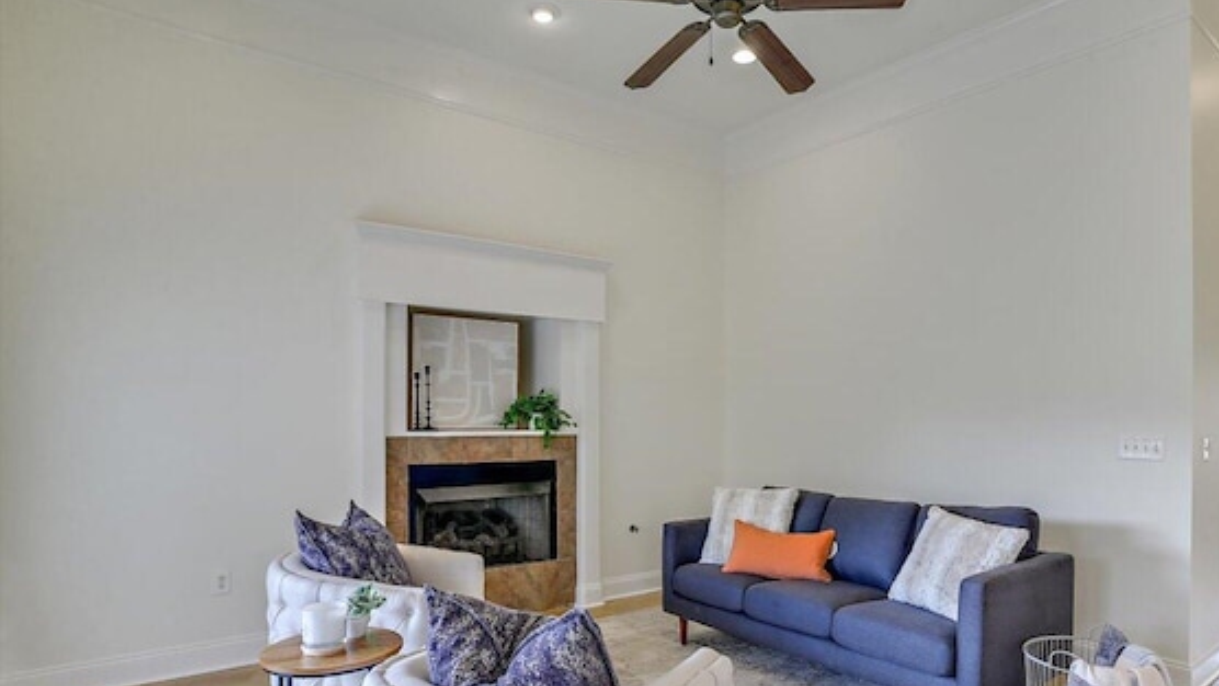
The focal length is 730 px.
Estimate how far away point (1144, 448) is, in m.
3.564
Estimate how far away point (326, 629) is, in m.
2.209
